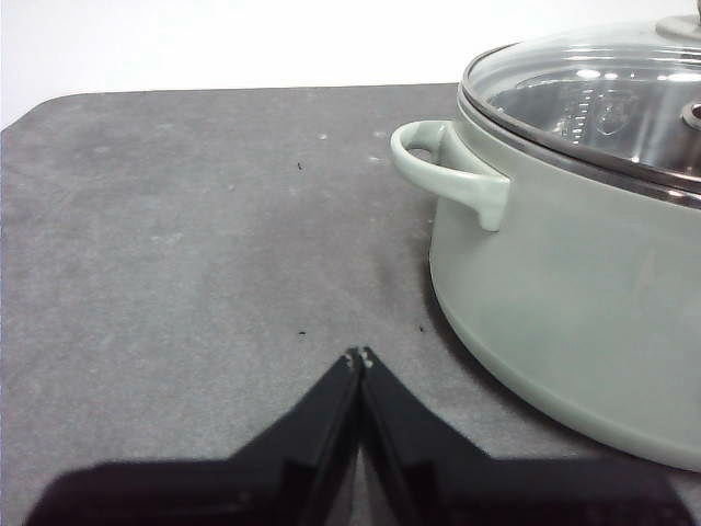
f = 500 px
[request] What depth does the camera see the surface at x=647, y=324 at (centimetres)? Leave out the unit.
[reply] 18.2
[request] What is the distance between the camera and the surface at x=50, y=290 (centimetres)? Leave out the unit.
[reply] 33.6
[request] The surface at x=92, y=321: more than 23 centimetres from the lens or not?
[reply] Yes.
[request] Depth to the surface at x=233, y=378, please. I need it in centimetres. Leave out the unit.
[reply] 27.3
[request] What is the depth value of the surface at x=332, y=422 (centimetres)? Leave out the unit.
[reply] 9.0
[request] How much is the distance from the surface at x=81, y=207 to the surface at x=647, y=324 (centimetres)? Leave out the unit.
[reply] 43.1
